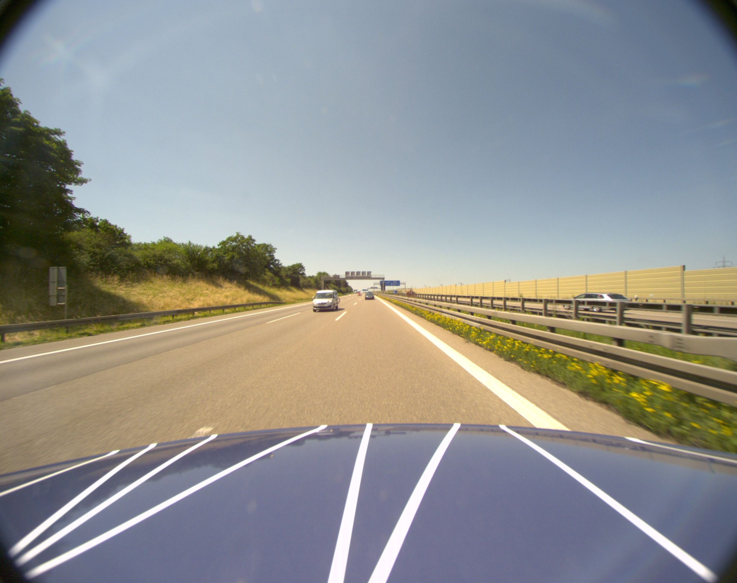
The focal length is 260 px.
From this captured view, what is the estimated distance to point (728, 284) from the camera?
2006 cm

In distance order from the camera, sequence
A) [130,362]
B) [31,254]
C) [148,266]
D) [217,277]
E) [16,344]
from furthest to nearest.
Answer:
[217,277] > [148,266] > [31,254] > [16,344] > [130,362]

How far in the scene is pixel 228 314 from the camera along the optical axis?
22.7m

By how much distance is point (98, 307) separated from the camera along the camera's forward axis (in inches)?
665

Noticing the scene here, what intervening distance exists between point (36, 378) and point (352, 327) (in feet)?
29.9

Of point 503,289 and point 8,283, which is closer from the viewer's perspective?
point 8,283

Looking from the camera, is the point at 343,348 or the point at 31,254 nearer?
the point at 343,348

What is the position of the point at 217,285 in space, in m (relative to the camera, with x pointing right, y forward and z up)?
(-21.65, 36.77, 1.28)

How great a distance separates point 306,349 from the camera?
7688 millimetres

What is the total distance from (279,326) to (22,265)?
17230 millimetres

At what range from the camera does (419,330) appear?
1071 cm

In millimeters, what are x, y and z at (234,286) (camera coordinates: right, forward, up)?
(-21373, 40798, 1302)

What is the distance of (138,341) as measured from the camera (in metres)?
10.3

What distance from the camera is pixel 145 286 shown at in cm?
2437

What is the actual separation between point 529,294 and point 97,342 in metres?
52.3

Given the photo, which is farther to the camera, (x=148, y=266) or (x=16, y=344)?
(x=148, y=266)

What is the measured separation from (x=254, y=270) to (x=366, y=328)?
42.0 metres

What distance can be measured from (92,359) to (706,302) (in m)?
34.0

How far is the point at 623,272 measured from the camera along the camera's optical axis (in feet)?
93.5

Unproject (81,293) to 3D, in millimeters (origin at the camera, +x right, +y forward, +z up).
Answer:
(-19541, 17529, 92)

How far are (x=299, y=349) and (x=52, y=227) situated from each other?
19879 mm

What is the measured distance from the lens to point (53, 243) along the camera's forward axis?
16.0 m

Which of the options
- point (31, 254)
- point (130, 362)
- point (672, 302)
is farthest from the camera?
point (31, 254)
